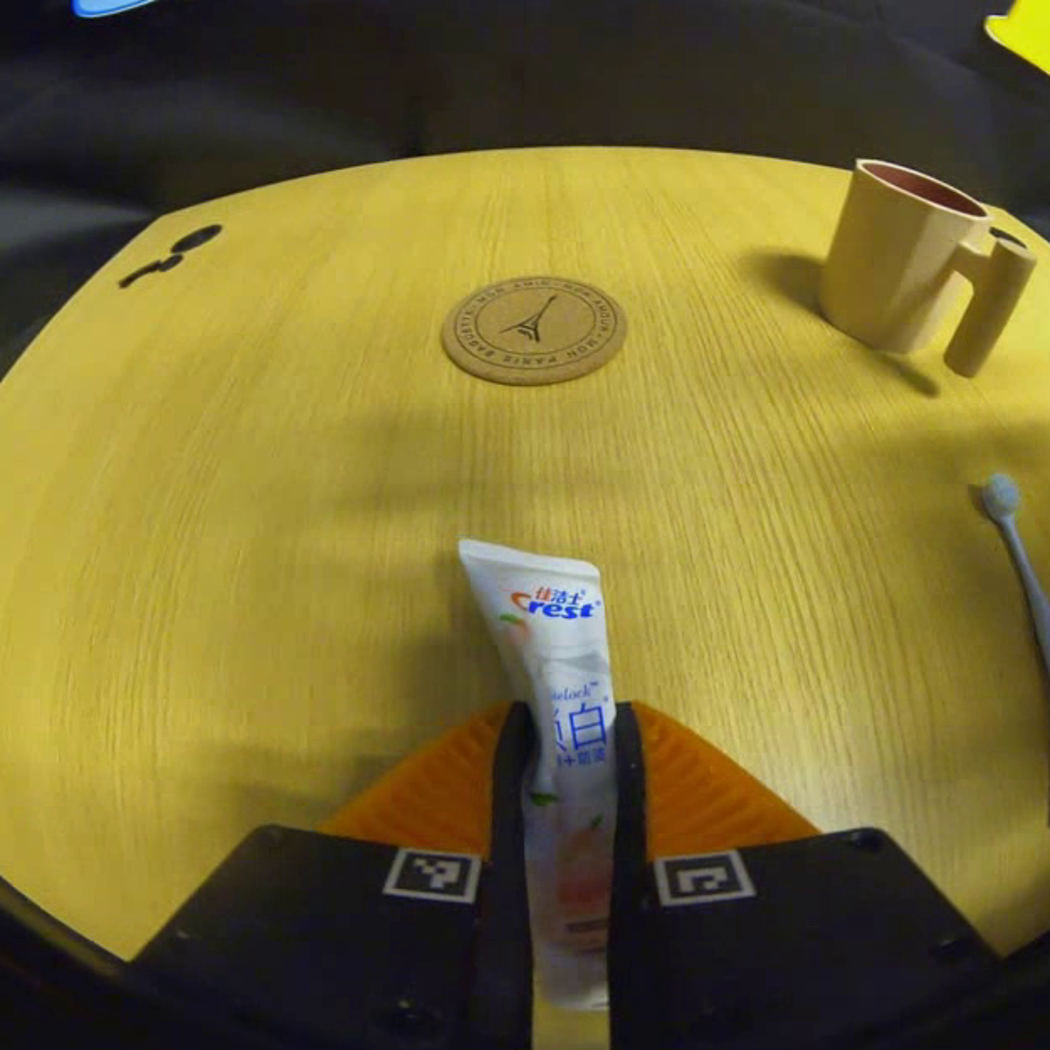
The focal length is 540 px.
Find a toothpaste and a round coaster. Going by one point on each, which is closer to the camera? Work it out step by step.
Toothpaste: pixel (536, 590), depth ≈ 14.0 cm
Round coaster: pixel (536, 330), depth ≈ 24.9 cm
Compare the depths: 14.0 < 24.9
Closer: toothpaste
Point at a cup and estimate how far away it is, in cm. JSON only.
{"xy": [918, 241], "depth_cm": 18.9}
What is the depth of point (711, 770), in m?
0.10
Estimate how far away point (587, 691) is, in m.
0.13
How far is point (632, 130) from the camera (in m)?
0.39
